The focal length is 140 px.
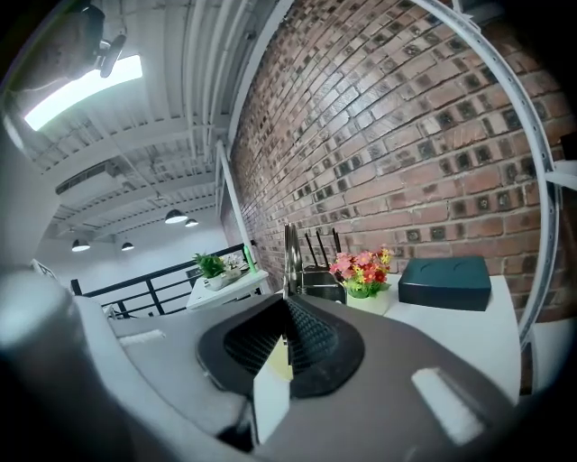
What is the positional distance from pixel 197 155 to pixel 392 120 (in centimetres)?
270.1

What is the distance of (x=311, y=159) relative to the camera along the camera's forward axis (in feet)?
2.063

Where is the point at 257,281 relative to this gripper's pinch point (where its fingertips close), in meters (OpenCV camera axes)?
(-0.210, 0.316, 0.792)

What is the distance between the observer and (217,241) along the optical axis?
4.648 m

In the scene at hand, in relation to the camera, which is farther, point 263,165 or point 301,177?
point 263,165

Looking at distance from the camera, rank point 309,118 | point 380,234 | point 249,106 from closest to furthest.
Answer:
point 380,234 < point 309,118 < point 249,106

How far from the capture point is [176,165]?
2101mm

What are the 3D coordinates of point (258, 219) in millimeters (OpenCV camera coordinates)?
(-339, -105, 1502)

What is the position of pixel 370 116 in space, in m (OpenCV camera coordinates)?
(0.275, -0.379, 0.340)

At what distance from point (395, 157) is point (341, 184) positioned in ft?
0.777

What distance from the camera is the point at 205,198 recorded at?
4290mm

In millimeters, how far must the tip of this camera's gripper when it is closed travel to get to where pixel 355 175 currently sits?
518

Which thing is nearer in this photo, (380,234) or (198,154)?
(380,234)

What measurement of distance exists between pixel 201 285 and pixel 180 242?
4.211 meters

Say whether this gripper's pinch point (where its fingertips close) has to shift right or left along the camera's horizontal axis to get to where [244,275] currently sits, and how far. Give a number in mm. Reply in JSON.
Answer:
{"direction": "left", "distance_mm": 338}

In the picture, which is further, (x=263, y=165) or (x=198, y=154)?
(x=198, y=154)

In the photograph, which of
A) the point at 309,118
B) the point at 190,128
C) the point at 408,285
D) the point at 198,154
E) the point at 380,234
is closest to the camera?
the point at 408,285

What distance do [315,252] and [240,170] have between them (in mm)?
1397

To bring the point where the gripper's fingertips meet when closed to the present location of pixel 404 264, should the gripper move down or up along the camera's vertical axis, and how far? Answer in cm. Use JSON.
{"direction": "down", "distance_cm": 7.5}

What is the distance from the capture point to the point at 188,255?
13.403 feet

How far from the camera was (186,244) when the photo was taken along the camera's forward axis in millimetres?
4086

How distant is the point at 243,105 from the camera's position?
3.328 feet

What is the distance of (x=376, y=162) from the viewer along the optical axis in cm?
38.8

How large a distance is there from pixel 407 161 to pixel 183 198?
509.7 cm

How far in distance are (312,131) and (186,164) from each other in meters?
2.870

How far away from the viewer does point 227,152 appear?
6.127 feet

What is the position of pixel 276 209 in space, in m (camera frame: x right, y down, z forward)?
(-0.098, -0.155, 1.081)
